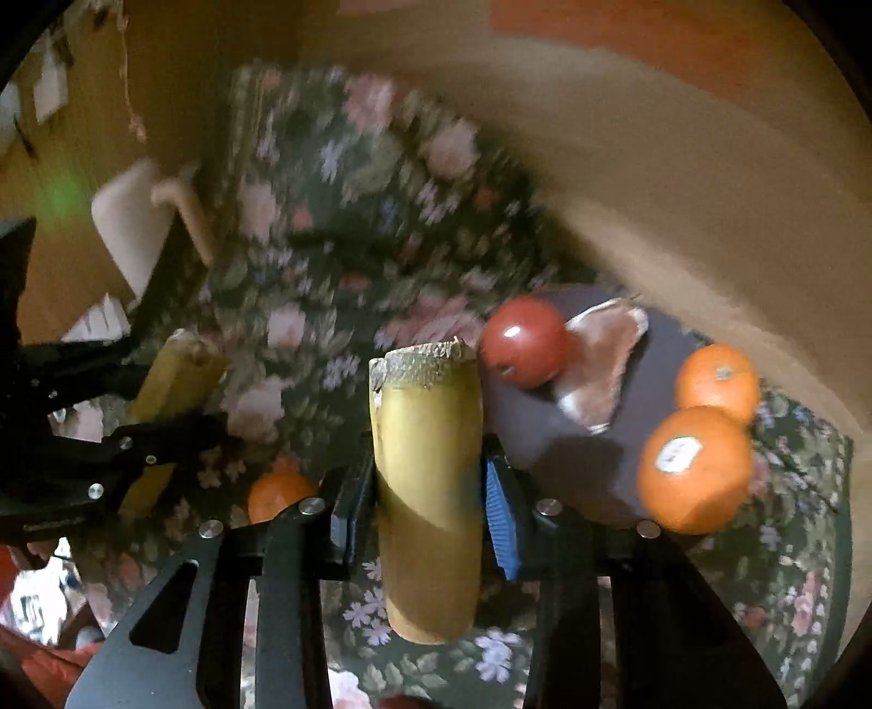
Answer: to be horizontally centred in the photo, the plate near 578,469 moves left.
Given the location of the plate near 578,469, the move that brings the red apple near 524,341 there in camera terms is 3.5 centimetres right, 6.8 centimetres down and 0.5 centimetres forward.
